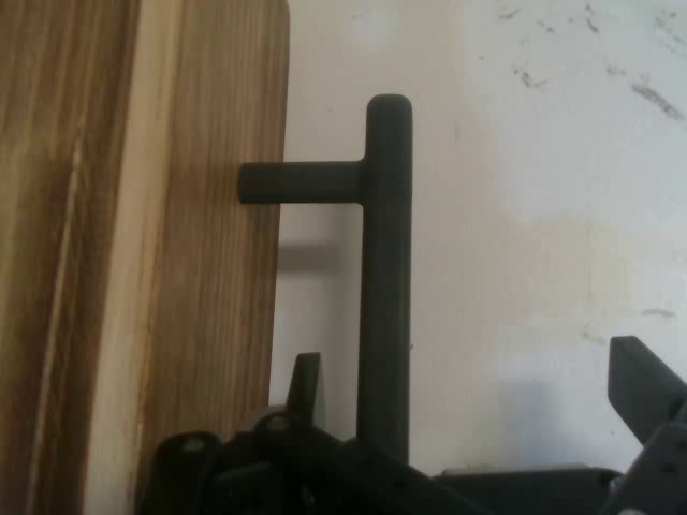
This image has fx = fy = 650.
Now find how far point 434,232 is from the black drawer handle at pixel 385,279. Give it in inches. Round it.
3
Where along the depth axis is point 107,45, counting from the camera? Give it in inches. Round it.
6
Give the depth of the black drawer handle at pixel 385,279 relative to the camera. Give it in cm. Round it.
19
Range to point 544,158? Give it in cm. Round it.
26
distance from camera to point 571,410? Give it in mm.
241
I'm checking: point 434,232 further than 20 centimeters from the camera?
Yes.
